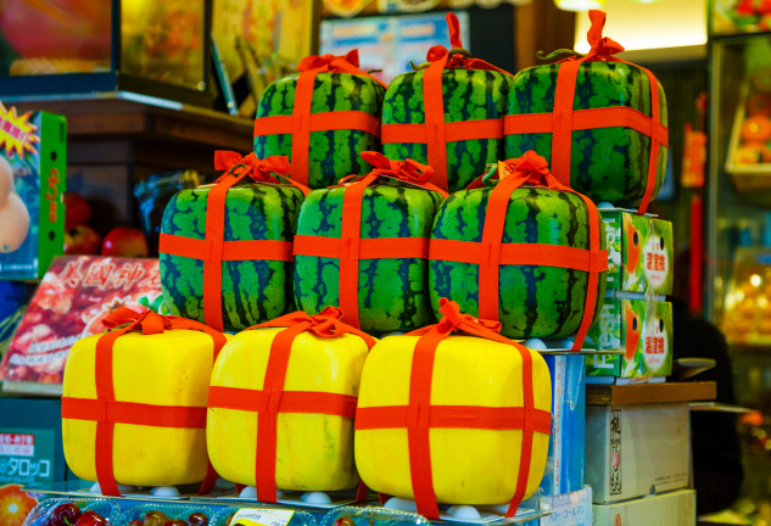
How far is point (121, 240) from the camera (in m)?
3.69
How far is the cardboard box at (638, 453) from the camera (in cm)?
257.0
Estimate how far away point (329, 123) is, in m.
2.60
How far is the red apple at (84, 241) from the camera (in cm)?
381.1
